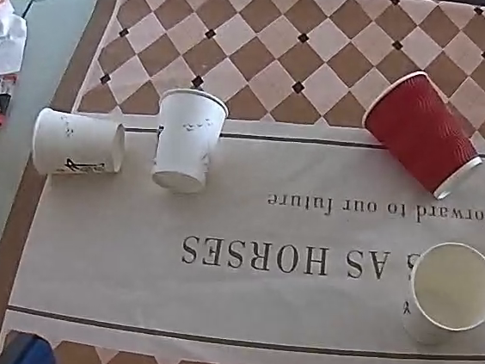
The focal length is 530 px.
Input: Check whether the width of the red ribbed cup at (421,134) is under 10 centimetres.
Output: yes
Input: What distance is the red ribbed cup at (421,134) from the camera at?
Output: approximately 50.3 centimetres
Input: How far does the red ribbed cup at (421,134) extend at its longest?
Output: approximately 11.5 centimetres
Input: the depth at the white paper cup at (451,294)?
Output: approximately 45.0 centimetres
